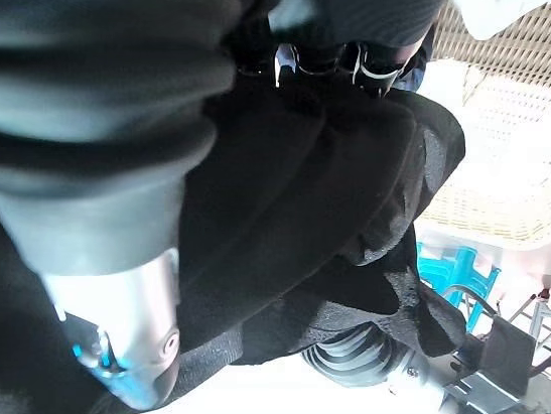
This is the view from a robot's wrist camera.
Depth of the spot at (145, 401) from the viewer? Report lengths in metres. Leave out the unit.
0.088
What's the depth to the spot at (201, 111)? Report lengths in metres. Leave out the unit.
0.102
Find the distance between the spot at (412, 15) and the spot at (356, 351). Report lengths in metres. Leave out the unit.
0.169
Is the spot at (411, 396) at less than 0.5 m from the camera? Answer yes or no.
Yes
